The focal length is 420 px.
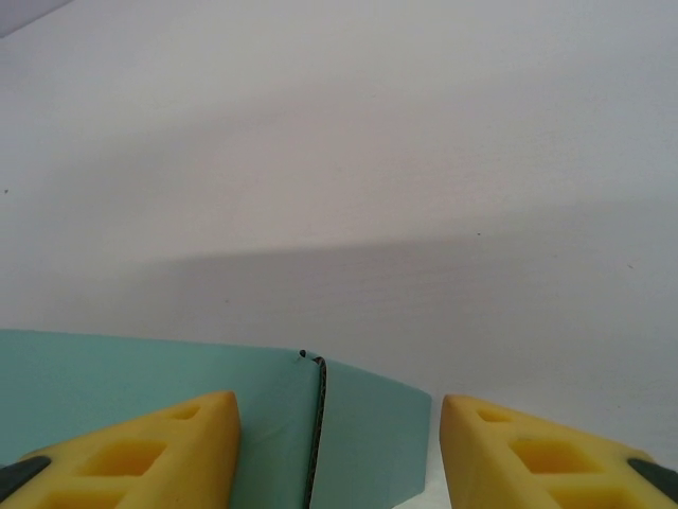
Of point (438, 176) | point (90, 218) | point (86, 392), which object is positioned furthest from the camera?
point (90, 218)

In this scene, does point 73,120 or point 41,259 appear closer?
point 41,259

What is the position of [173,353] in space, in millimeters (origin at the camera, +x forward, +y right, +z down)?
(114, -46, 28)

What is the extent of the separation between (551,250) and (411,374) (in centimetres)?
8.2

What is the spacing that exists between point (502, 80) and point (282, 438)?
212 mm

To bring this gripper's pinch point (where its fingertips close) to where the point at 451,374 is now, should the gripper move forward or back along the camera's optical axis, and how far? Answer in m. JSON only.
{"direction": "forward", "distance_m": 0.085}

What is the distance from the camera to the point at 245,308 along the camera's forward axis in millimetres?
237

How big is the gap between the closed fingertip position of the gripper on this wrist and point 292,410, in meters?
0.012

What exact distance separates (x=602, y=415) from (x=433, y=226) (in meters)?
0.105

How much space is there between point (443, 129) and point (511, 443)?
0.187 metres

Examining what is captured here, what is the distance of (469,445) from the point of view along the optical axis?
76mm

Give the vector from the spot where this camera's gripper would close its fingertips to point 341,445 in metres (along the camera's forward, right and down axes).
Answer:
(0.008, -0.001, 0.012)

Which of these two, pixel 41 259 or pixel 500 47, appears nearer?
pixel 500 47

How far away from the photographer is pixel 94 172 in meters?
0.355

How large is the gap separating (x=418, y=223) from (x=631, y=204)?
0.300ft

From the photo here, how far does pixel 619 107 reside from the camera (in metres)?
0.189

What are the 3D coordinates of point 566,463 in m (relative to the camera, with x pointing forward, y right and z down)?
(0.070, 0.039, 0.036)

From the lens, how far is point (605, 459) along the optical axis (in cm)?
6.4

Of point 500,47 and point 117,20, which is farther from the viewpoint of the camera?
point 117,20

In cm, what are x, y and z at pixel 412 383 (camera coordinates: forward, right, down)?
(18.4, 3.2, 5.7)

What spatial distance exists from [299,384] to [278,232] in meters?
0.162

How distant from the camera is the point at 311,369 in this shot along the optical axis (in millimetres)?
94

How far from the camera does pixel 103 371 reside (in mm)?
121

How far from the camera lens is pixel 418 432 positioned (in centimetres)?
16.1

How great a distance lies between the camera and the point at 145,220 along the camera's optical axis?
303 millimetres

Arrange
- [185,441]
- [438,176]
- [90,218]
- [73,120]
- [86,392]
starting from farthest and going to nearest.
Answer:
[73,120] > [90,218] > [438,176] > [86,392] > [185,441]

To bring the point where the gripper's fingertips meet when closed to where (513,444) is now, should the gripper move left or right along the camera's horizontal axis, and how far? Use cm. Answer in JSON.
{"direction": "right", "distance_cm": 2.8}
